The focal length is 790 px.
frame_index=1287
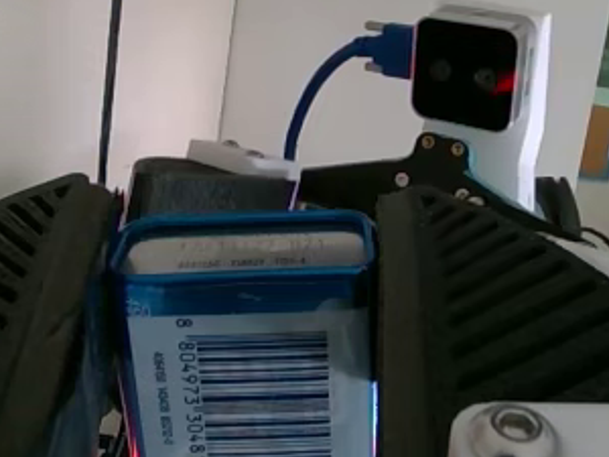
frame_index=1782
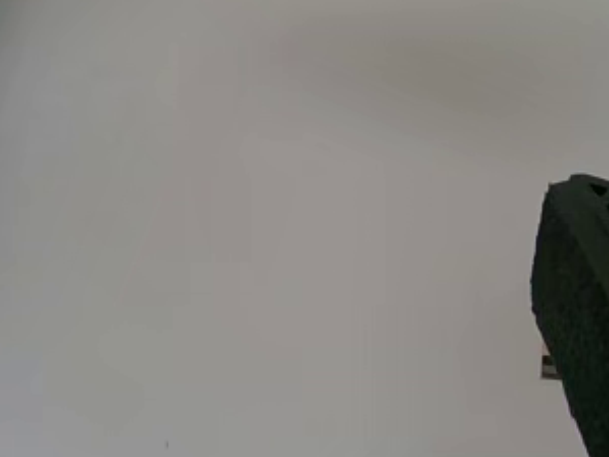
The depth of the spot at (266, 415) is 14.1 inches.
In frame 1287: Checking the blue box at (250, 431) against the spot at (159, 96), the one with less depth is the blue box at (250, 431).
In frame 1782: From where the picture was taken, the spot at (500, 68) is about 15.8 inches away.
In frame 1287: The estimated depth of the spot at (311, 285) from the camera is 4.3 inches.
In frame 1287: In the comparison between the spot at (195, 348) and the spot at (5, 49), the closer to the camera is the spot at (195, 348).
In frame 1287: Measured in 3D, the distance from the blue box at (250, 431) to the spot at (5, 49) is 14.9 inches.
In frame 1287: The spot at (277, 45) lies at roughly 32.5 inches from the camera.
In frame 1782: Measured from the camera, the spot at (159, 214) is 14.0 inches away.
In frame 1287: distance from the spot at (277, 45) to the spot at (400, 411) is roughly 30.5 inches
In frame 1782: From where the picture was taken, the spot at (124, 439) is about 13.5 inches away.
